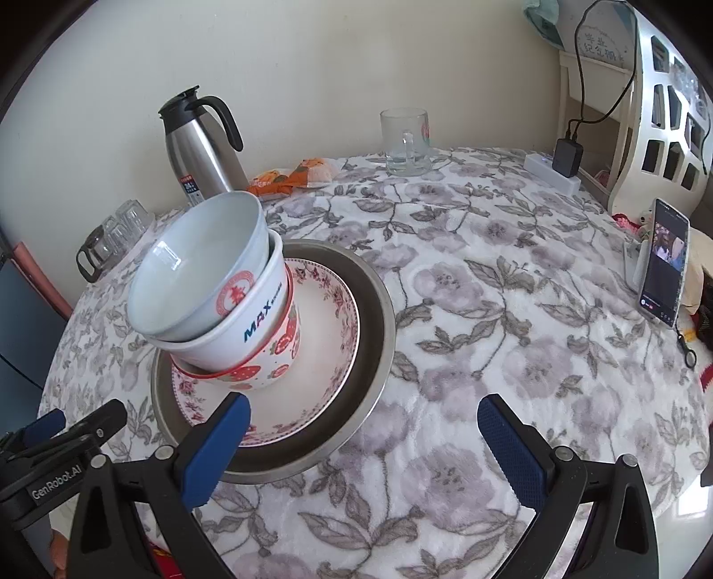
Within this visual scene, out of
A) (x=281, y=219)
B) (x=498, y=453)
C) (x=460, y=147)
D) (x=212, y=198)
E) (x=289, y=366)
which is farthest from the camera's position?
(x=460, y=147)

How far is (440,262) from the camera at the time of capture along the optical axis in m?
0.30

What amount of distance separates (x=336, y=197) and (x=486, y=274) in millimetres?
256

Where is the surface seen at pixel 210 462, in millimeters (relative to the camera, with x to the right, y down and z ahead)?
(-49, 48, 69)

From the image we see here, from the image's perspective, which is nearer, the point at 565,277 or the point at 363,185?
the point at 565,277

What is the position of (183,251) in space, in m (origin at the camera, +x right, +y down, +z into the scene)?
(-0.140, -0.049, 0.179)

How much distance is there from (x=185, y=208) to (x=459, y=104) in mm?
704

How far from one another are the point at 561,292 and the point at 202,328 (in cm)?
33.0

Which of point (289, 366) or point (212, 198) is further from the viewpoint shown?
point (289, 366)

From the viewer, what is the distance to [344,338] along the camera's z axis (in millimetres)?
217

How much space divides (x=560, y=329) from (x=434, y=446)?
0.564ft

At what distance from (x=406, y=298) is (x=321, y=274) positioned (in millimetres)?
92

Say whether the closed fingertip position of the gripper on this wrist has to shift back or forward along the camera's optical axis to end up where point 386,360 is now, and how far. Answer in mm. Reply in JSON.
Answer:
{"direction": "forward", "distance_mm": 52}

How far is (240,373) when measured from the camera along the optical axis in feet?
0.52

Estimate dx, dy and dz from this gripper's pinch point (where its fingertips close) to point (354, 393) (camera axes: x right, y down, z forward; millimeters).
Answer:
(-5, 15, 44)

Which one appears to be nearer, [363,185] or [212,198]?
[212,198]

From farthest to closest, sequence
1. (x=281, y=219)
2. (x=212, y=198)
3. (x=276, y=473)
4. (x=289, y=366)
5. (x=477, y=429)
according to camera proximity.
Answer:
(x=281, y=219)
(x=289, y=366)
(x=477, y=429)
(x=212, y=198)
(x=276, y=473)

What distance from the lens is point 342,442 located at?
0.504 ft

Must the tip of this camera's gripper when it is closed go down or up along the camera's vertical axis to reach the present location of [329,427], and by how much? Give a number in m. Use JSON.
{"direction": "down", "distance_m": 0.035}

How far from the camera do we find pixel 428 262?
0.30 metres

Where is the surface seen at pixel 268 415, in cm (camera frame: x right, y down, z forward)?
(-7.3, 8.0, 19.6)

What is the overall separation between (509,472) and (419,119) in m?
0.46

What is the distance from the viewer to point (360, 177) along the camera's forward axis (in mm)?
449

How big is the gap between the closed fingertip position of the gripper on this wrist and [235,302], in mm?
78

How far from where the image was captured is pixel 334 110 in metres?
0.46

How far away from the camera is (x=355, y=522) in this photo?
0.544 feet

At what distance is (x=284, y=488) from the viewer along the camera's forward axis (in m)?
0.19
